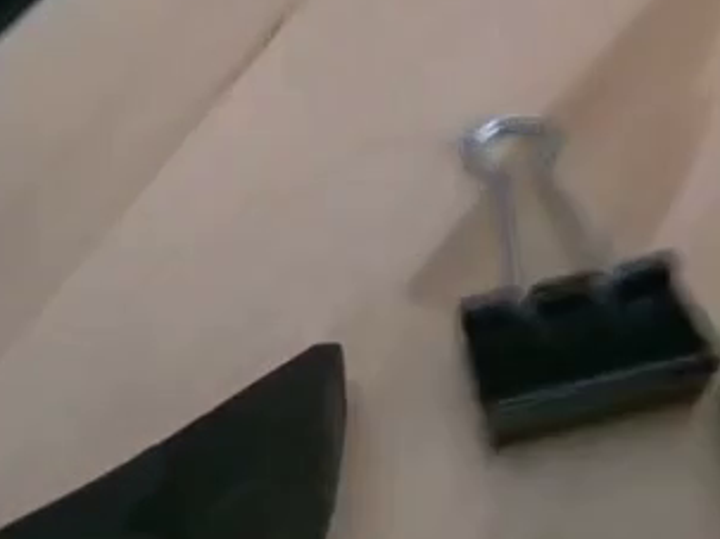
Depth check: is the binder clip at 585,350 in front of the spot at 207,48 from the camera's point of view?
Yes

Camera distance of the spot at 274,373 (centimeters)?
9.6 centimeters

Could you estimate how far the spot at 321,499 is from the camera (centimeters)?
9.6 centimeters

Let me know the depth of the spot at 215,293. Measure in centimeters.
12.7 centimeters

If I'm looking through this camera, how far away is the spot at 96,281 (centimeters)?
13.2 centimeters

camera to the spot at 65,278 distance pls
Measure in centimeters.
13.3 centimeters

